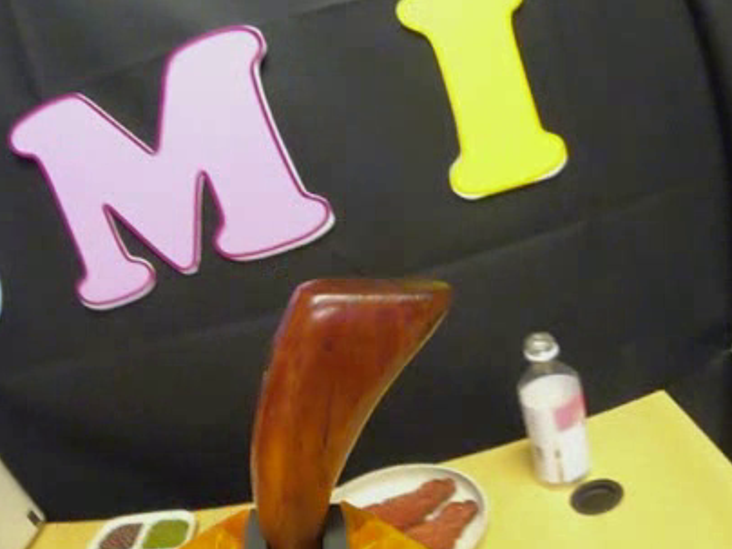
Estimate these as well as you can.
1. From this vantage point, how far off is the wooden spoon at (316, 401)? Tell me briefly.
Approximately 0.109 m.
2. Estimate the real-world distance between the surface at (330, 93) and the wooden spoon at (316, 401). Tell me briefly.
Close to 0.620 m.
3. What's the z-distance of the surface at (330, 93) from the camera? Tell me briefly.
Depth: 0.665 m.
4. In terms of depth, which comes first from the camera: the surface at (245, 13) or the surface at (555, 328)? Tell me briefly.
The nearer one is the surface at (245, 13).
